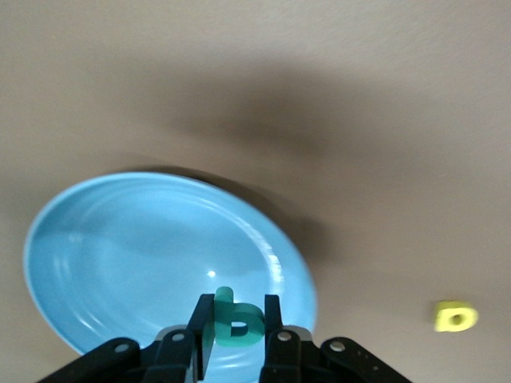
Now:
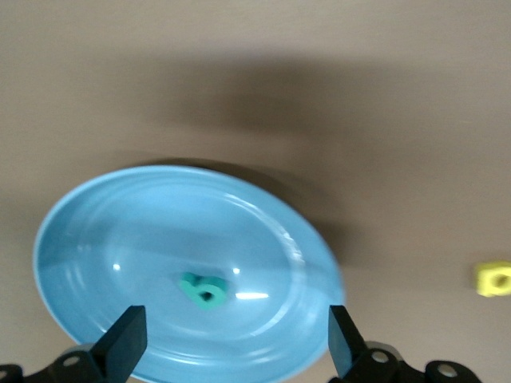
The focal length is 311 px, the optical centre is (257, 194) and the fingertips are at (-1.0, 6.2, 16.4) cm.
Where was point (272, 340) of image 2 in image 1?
[243, 346]
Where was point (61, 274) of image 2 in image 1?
[49, 261]
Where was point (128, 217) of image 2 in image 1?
[120, 217]
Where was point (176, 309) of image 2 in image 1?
[150, 305]
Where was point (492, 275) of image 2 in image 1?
[449, 313]
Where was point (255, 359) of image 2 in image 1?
[223, 364]
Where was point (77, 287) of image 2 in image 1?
[62, 275]
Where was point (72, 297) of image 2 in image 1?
[55, 283]
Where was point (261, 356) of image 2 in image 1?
[230, 361]
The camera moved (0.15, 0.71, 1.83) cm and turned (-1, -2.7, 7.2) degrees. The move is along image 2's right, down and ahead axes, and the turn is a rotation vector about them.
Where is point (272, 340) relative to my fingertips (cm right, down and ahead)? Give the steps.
Match in image 1: (243, 346)
Lens distortion: small
Corrected for the turn = (243, 346) rotated by (1, 2.7, -7.2) degrees = (276, 339)
Disparity in x = 276 - 272 = 4 px, too small to triangulate
Depth ≈ 23.2 cm
Right of the camera = (x - centre x) × depth / focal length = (272 - 257) × 23.2 / 311 = 1.1 cm
Down from the camera = (y - centre y) × depth / focal length = (340 - 194) × 23.2 / 311 = 10.9 cm
From the fingertips = (right, down, depth) - fingertips = (1.1, 10.9, 23.2) - (-1.0, 6.2, 16.4) = (2.1, 4.7, 6.8) cm
If I closed now, would that point be between the fingertips? no
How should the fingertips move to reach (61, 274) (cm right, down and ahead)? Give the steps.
Match in image 1: (49, 261)
Lens distortion: small
Corrected for the turn = (49, 261) rotated by (1, 2.7, -7.2) degrees = (80, 277)
Disparity in x = 80 - 61 = 19 px
Pixels from centre = 80 - 257 = -177 px
Depth = (focal length × move right - pixels from centre × move ahead) / disparity = (311 × 0.15 - (-177) × 1.83) / 19 = (46.65 - (-323.91)) / 19 = 370.56 / 19 = 19.5 cm
Right of the camera ≈ -12.5 cm
Down from the camera ≈ 5.0 cm
From the fingertips = (right, down, depth) - fingertips = (-12.5, 5.0, 19.5) - (-1.0, 6.2, 16.4) = (-11.5, -1.2, 3.1) cm
If I closed now, would that point be between the fingertips? no
